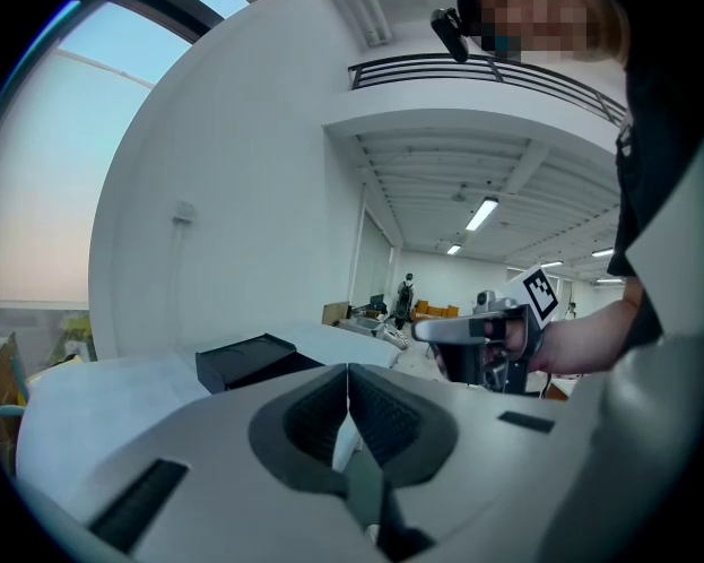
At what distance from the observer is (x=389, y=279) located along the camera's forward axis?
517.9 centimetres

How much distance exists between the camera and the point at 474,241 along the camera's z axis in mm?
3955

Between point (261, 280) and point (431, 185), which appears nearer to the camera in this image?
point (261, 280)

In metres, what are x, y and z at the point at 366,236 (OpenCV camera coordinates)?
(0.276, -0.834, 3.114)

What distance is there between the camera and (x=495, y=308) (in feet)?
0.603

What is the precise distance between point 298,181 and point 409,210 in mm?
2783

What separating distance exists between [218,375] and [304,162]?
1.455m

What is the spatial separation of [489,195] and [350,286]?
2.467m

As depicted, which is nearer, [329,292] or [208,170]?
[208,170]

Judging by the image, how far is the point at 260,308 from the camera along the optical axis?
1.015 metres

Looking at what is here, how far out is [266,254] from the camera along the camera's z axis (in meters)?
1.008

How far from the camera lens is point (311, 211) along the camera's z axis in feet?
4.490

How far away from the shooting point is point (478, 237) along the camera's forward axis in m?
3.684

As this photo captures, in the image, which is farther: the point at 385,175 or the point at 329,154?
the point at 385,175

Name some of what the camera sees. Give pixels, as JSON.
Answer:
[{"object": "counter", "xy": [123, 389]}]

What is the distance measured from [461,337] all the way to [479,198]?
3.102 metres

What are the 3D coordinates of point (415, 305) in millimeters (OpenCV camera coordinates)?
(1972, 757, 5115)

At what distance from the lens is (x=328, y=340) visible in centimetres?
76.3
